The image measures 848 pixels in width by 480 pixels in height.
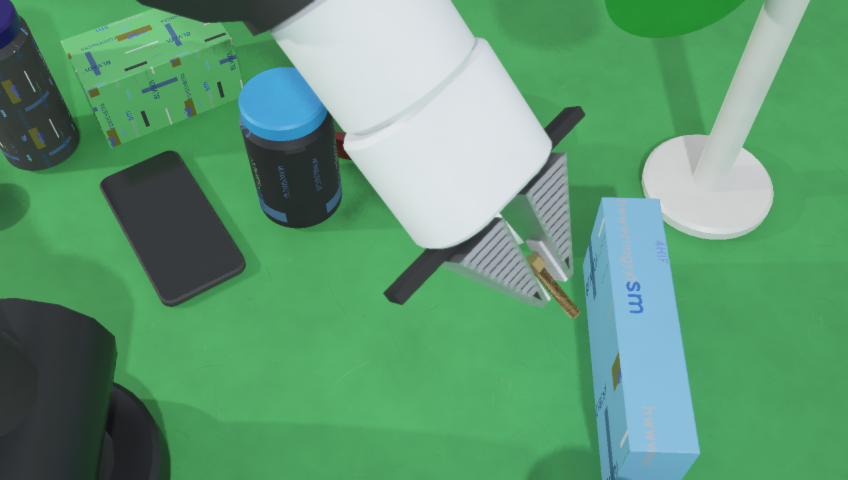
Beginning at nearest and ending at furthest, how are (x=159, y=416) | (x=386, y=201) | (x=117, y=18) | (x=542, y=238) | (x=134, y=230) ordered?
(x=386, y=201)
(x=542, y=238)
(x=159, y=416)
(x=134, y=230)
(x=117, y=18)

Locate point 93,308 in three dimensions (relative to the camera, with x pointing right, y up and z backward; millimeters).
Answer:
(-253, -52, -649)

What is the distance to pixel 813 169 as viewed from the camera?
73.0 centimetres

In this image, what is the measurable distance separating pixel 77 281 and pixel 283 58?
0.939 ft

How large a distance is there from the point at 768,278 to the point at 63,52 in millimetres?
666

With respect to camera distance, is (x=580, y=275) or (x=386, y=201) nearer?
(x=386, y=201)

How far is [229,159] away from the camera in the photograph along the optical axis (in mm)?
735

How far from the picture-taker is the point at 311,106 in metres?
0.605

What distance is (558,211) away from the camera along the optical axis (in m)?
0.387

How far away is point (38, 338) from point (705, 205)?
501mm

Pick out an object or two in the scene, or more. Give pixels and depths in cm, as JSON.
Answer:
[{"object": "box", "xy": [153, 71], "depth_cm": 70.6}, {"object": "phone", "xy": [172, 228], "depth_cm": 68.3}]

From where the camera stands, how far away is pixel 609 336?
1.839ft

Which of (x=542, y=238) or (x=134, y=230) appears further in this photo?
(x=134, y=230)

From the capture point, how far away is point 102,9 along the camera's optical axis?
84.8 cm

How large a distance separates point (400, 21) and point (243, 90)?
1.058ft

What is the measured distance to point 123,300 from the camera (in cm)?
65.3

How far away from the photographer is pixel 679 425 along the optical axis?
0.501 meters

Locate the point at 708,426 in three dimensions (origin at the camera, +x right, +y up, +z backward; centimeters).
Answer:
(19.9, -13.1, -59.5)
